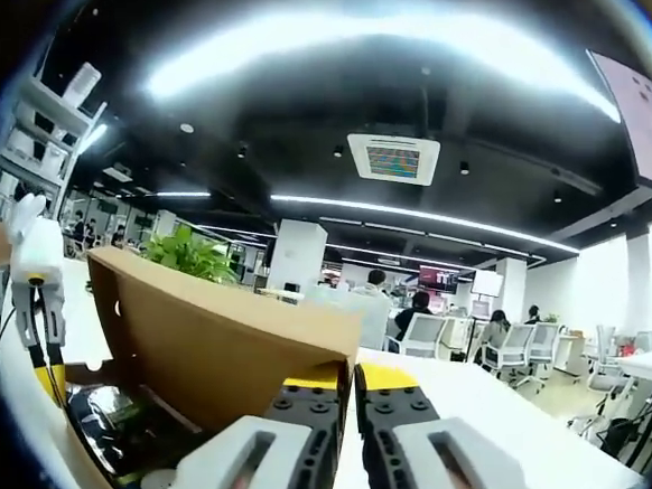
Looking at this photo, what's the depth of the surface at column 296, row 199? 4.261 m
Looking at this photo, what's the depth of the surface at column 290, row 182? 3.822 m
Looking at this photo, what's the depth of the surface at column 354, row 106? 2.045 m
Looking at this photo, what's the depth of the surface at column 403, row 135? 2.133 m
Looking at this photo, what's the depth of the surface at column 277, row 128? 2.547 m
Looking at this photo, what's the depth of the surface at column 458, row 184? 2.797 m
